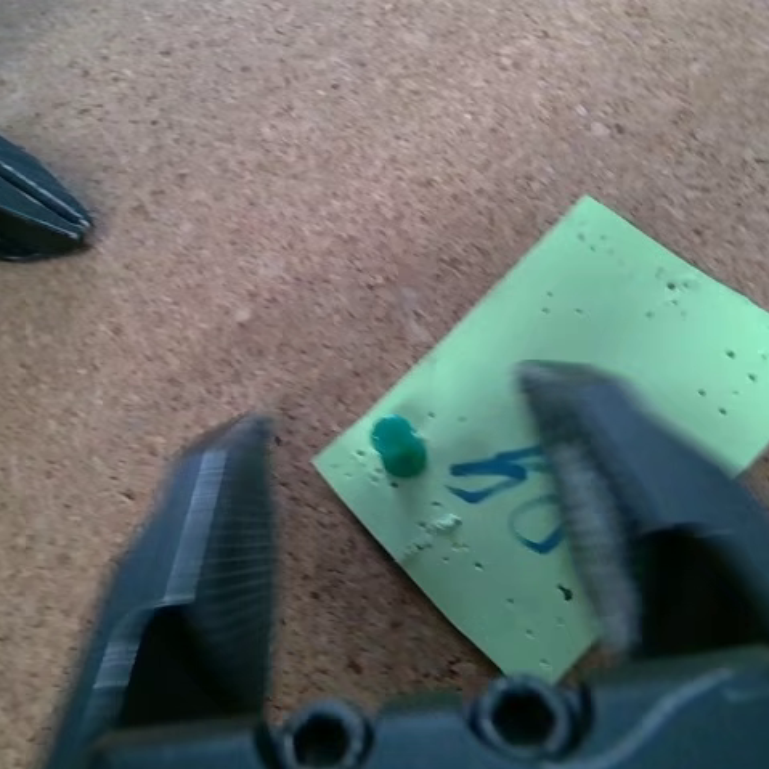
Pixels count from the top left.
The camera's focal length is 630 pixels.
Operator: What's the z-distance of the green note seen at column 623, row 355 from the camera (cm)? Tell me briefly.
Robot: 11.7 centimeters.
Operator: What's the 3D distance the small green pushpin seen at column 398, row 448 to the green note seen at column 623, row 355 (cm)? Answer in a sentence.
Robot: It's about 4.7 centimeters.
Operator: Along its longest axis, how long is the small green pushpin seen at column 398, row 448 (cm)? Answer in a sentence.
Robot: It's about 1.3 centimeters long.
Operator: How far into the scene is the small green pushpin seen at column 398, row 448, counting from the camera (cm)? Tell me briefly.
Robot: Depth: 10.9 centimeters.
